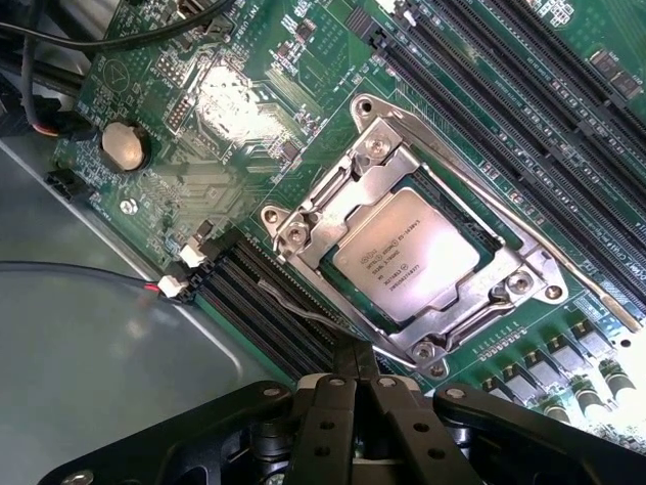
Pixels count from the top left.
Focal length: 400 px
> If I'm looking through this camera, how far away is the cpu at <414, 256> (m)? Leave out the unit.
0.148
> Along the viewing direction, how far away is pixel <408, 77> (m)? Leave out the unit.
0.131
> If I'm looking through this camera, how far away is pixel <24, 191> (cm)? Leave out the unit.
17.5
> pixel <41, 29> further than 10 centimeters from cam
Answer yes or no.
yes
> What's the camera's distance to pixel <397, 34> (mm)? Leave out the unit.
124
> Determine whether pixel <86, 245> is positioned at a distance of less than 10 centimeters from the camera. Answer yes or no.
no
